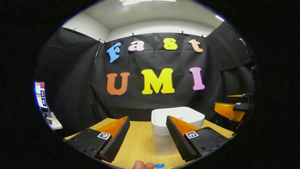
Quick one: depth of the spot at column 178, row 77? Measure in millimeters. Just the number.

755

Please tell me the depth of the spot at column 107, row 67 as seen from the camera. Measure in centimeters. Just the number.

82.3

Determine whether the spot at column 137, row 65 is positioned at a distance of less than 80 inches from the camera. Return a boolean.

True

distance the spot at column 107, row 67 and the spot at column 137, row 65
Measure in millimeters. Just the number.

403

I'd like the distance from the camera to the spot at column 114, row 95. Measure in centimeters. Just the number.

77.5

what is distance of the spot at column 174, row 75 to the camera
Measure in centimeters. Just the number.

76.4

